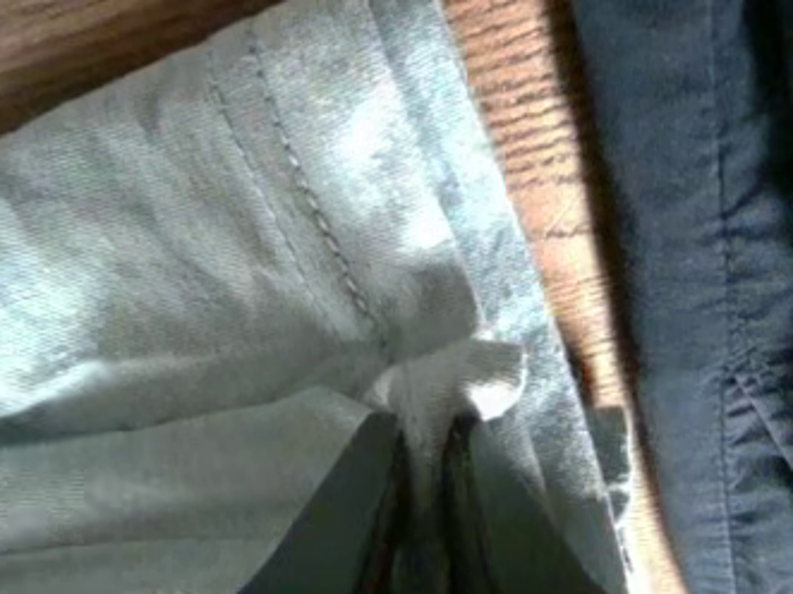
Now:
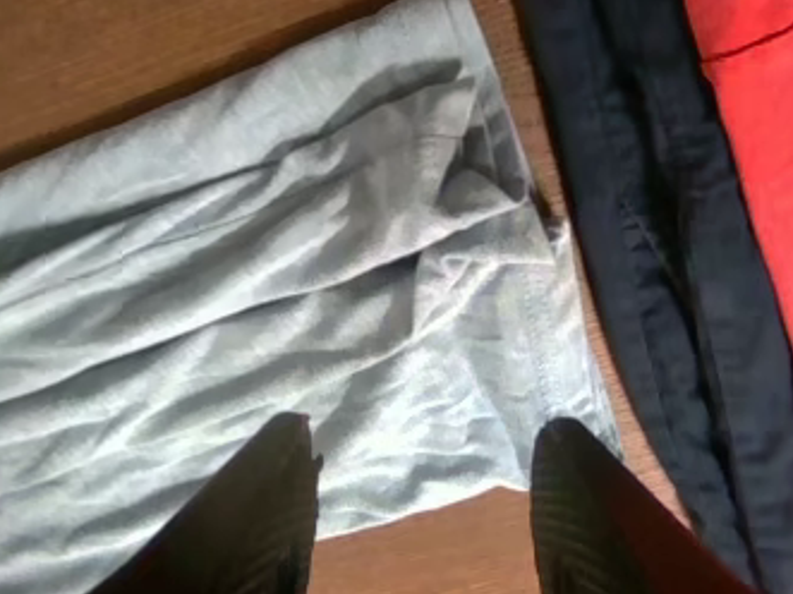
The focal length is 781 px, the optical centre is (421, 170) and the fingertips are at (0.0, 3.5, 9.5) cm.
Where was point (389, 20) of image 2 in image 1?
[233, 73]
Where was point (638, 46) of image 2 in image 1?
out of view
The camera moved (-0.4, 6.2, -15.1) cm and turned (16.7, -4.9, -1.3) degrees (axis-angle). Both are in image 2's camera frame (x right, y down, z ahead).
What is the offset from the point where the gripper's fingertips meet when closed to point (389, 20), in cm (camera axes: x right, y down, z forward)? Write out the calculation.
Match in image 1: (233, 73)
Lens distortion: small
Corrected for the turn = (233, 73) rotated by (-16.7, 4.9, 1.3) degrees = (302, 299)
Shift in y = 299 - 20 = 279 px
Pixels from centre = 299 - 170 = 129 px
Depth = (focal length * move down - pixels from centre * move ahead) / shift = (781 * 6.2 - 129 * (-15.1)) / 279 = (4842.2 - (-1947.9)) / 279 = 6790.1 / 279 = 24.3 cm
Right of the camera = (x - centre x) * depth / focal length = (389 - 421) * 24.3 / 781 = -1.0 cm
Down from the camera = (y - centre y) * depth / focal length = (20 - 170) * 24.3 / 781 = -4.7 cm
From the fingertips = (right, down, depth) - fingertips = (-1.0, -4.7, 24.3) - (0.0, 3.5, 9.5) = (-1.0, -8.2, 14.8) cm
Is that point where the fingertips would close? no
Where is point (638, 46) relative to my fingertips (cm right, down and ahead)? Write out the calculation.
Match in image 1: out of view, so can't triangulate
Depth ~ 23.6 cm
Right of the camera = (x - centre x) * depth / focal length = (638 - 421) * 23.6 / 781 = 6.6 cm
Down from the camera = (y - centre y) * depth / focal length = (46 - 170) * 23.6 / 781 = -3.7 cm
From the fingertips = (right, down, depth) - fingertips = (6.6, -3.7, 23.6) - (0.0, 3.5, 9.5) = (6.6, -7.2, 14.1) cm
Is that point where the fingertips would close? no
